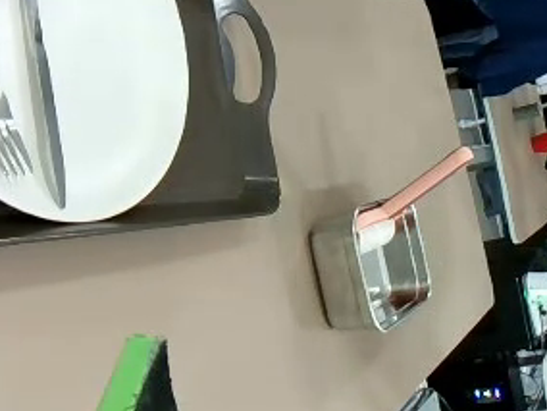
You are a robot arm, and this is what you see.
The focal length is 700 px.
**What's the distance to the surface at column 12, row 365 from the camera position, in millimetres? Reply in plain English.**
The camera sees the surface at column 12, row 365 at a depth of 373 millimetres.

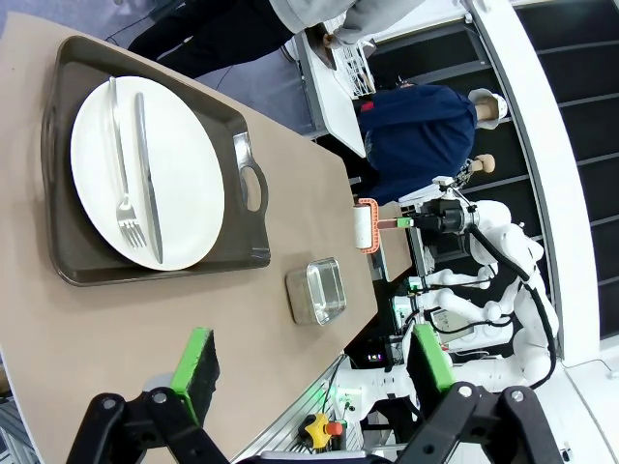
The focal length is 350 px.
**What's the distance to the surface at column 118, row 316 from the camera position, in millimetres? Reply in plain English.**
The camera sees the surface at column 118, row 316 at a depth of 334 millimetres.

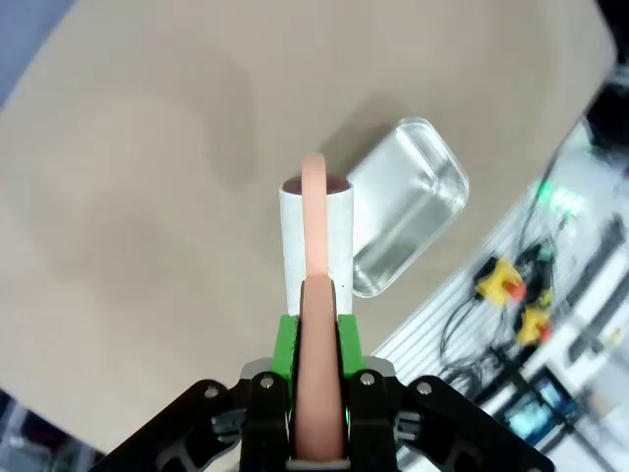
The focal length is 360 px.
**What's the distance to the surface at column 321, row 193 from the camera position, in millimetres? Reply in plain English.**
The camera sees the surface at column 321, row 193 at a depth of 167 millimetres.

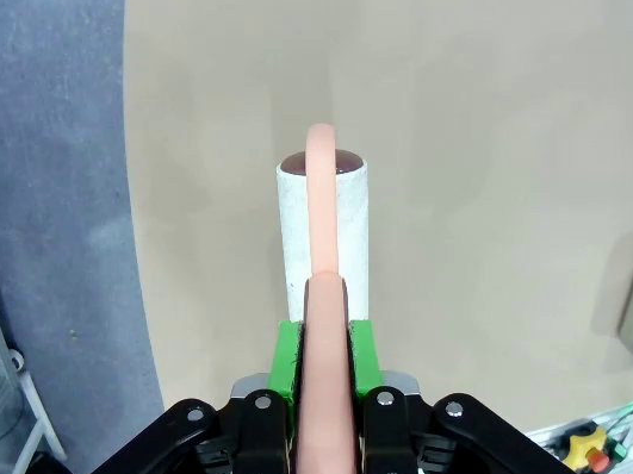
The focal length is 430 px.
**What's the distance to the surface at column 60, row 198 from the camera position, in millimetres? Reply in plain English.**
The camera sees the surface at column 60, row 198 at a depth of 1117 millimetres.

